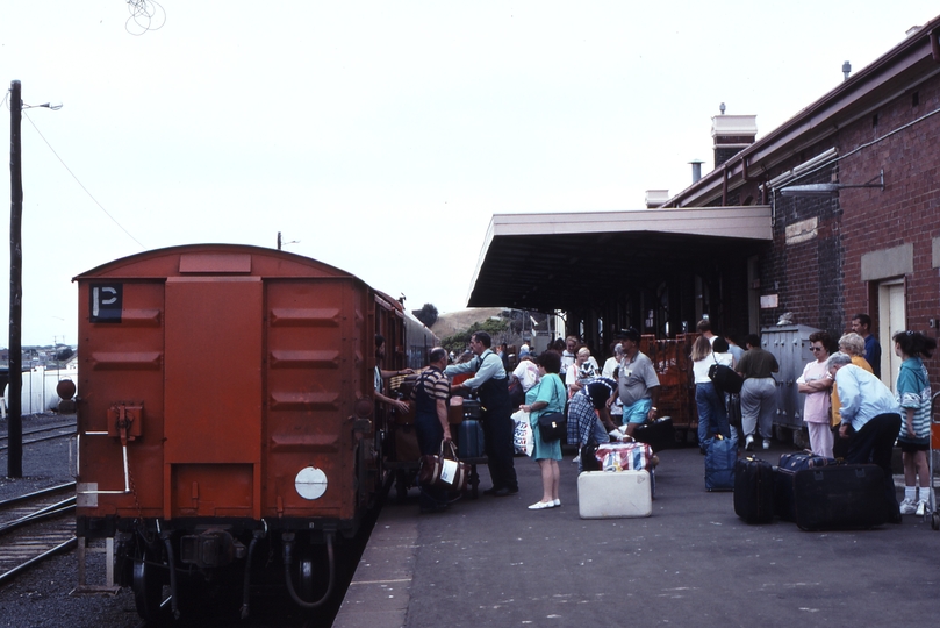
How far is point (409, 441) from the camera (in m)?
11.82
